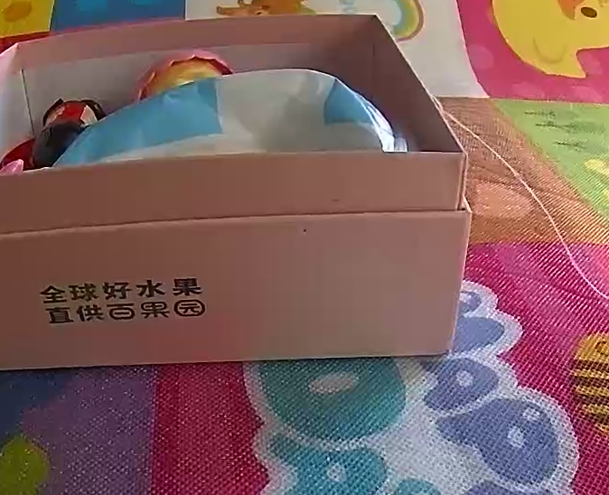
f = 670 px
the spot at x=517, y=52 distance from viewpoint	48.4 cm
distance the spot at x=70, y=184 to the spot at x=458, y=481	13.1 cm
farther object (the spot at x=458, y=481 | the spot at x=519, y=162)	The spot at x=519, y=162
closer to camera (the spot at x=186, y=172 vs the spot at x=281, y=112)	The spot at x=186, y=172
